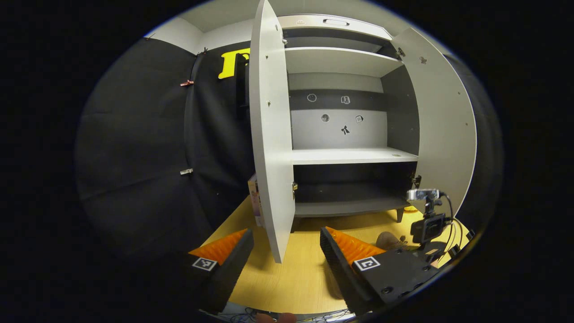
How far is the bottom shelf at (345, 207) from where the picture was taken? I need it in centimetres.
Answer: 43.5
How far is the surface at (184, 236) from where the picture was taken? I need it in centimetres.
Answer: 63.9
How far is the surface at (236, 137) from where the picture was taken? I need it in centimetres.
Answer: 90.7
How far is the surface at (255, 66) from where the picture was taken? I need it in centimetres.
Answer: 14.6
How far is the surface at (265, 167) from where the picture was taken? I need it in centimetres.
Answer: 18.4
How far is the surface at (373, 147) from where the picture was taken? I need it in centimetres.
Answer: 60.7
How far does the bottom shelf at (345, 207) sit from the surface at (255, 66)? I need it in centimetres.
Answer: 49.1
